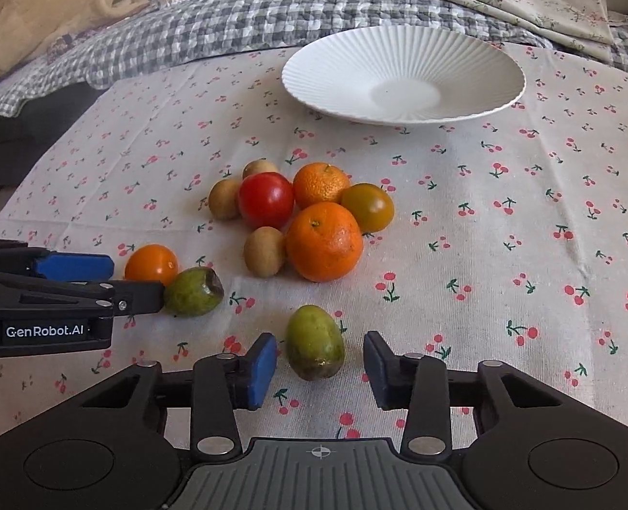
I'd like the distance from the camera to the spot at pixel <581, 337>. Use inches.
Estimated at 6.0 in.
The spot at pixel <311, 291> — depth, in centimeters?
Roughly 20.2 cm.
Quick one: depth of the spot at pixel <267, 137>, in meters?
It's about 0.300 m away.
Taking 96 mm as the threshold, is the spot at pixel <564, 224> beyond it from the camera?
yep
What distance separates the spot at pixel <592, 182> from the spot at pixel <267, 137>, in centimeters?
Roughly 27.3 cm in a straight line.
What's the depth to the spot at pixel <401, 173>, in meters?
I'd say 0.250 m.
